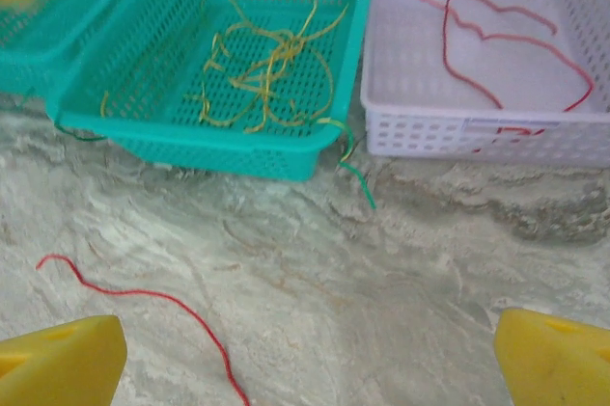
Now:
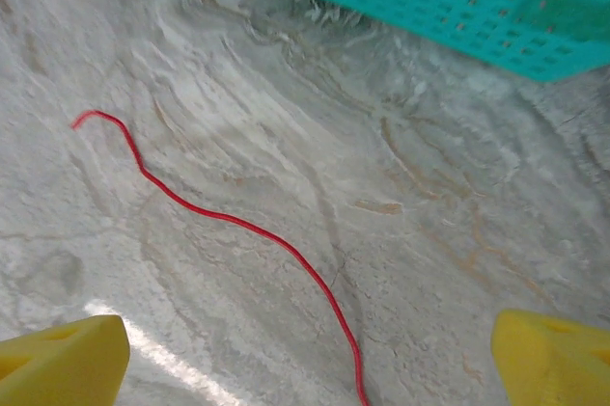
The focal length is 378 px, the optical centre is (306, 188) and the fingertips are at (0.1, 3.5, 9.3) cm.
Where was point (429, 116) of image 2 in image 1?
[249, 212]
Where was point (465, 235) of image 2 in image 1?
[277, 270]
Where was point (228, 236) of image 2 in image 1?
[140, 308]
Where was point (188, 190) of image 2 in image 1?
[113, 288]
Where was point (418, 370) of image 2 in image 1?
[262, 354]
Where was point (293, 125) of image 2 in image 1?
[174, 236]
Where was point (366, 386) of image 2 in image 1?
[233, 373]
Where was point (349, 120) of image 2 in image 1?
[205, 225]
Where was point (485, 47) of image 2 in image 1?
[268, 171]
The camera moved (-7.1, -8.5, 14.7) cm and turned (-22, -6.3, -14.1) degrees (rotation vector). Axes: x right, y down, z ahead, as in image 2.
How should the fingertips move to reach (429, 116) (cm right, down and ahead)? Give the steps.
Match in image 1: (249, 212)
Lens distortion: small
With the camera's turn undone = (249, 212) rotated by (22, 6.3, 14.1) degrees = (303, 54)
Parallax in x = 303 - 429 = -126 px
Pixels from centre = 303 - 306 = -3 px
Depth = (focal length * move right - pixels from centre * move ahead) / parallax = (378 * (-7.1) - (-3) * 14.7) / (-126) = (-2683.8 - (-44.1)) / (-126) = -2639.7 / (-126) = 20.9 cm
Right of the camera = (x - centre x) * depth / focal length = (429 - 306) * 20.9 / 378 = 6.8 cm
Down from the camera = (y - centre y) * depth / focal length = (116 - 188) * 20.9 / 378 = -4.0 cm
Offset = (right, down, depth) - fingertips = (6.8, -4.0, 20.9) - (0.1, 3.5, 9.3) = (6.7, -7.5, 11.6) cm
Between the fingers? no
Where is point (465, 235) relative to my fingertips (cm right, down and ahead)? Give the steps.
Match in image 1: (277, 270)
Lens distortion: small
With the camera's turn undone = (277, 270) rotated by (22, 6.3, 14.1) degrees = (318, 120)
Parallax in x = 318 - 465 = -147 px
Pixels from centre = 318 - 306 = 12 px
Depth = (focal length * move right - pixels from centre * move ahead) / parallax = (378 * (-7.1) - 12 * 14.7) / (-147) = (-2683.8 - 176.4) / (-147) = -2860.2 / (-147) = 19.5 cm
Right of the camera = (x - centre x) * depth / focal length = (465 - 306) * 19.5 / 378 = 8.2 cm
Down from the camera = (y - centre y) * depth / focal length = (235 - 188) * 19.5 / 378 = 2.4 cm
Offset = (right, down, depth) - fingertips = (8.2, 2.4, 19.5) - (0.1, 3.5, 9.3) = (8.1, -1.1, 10.2) cm
Between the fingers? no
